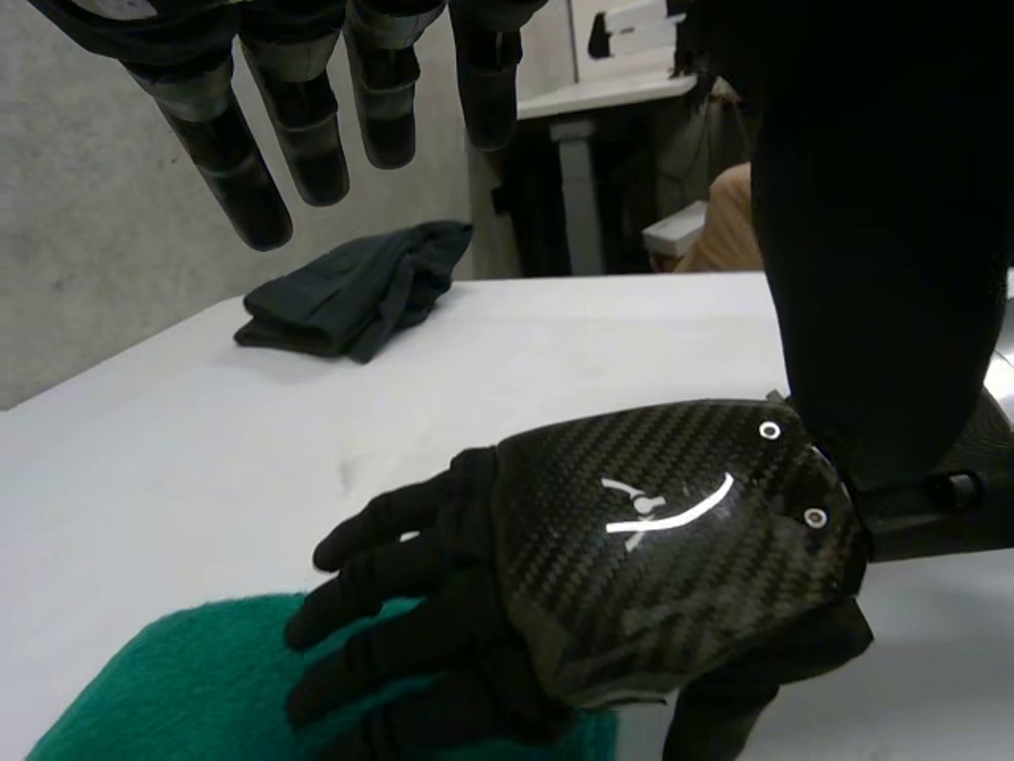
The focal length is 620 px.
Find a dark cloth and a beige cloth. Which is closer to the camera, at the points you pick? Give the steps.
Dark cloth: pixel (371, 289), depth ≈ 64.1 cm
Beige cloth: pixel (726, 246), depth ≈ 131.6 cm
Comparison: 64.1 < 131.6
Closer: dark cloth
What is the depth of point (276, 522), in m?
0.410
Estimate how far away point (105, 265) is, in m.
0.793
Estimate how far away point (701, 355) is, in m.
0.517
